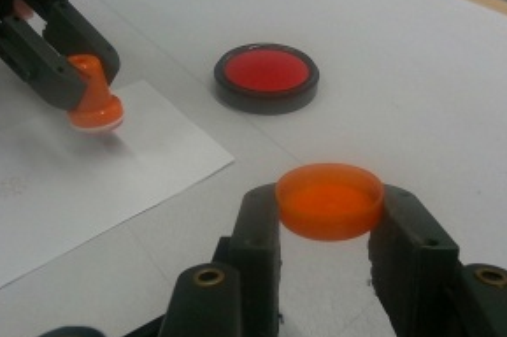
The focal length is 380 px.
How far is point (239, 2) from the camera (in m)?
0.352
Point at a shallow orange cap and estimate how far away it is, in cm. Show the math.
Position in the image: (95, 116)
Endpoints: (95, 57), (95, 132)
Apparent size = 132 - 57 = 75 px
Real size ≈ 3.6 cm
Depth = focal length · real size / apparent size = 380 · 3.6 / 75 = 18.2 cm
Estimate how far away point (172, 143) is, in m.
0.215
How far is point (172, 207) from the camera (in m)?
0.184
